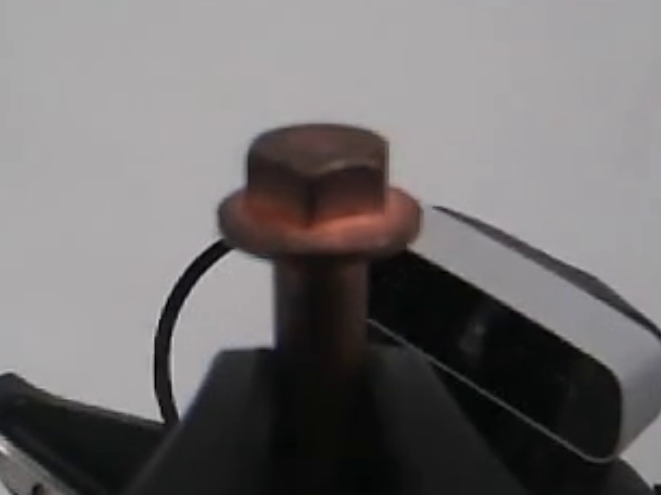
Q: Determine whether the spot at pixel (x=211, y=90) is located at a distance greater than 1000 millimetres from the camera. Yes or no?
A: no
Q: From this vantage point, how far off is the bolt at (x=322, y=289)? Use mm.
A: ~99 millimetres
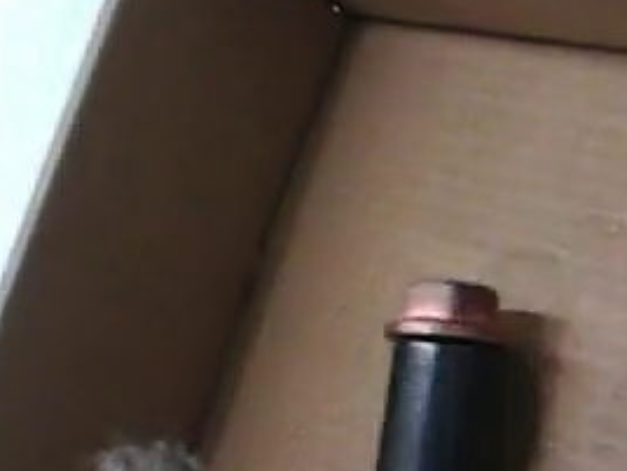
Q: Determine whether the spot at pixel (x=415, y=319) is located at a distance greater than 300 millimetres from the camera. Yes or no?
A: no
Q: From this vantage point, how far off is the cardboard box at (x=202, y=205)? Use mm.
A: ~216 millimetres
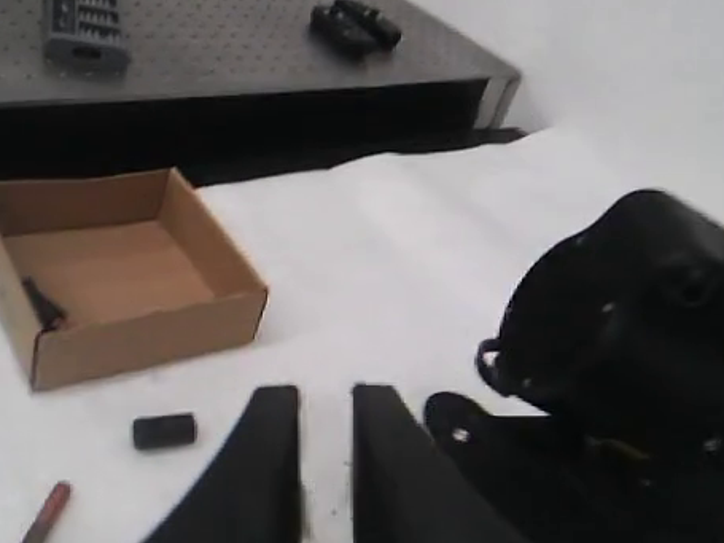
Q: Determine whether the sleeve at (x=164, y=432) is located at a distance greater than 300 millimetres from the camera. Yes or no?
A: yes
Q: From this vantage point, how far off is the box at (x=148, y=325)? Use mm.
A: ~465 millimetres
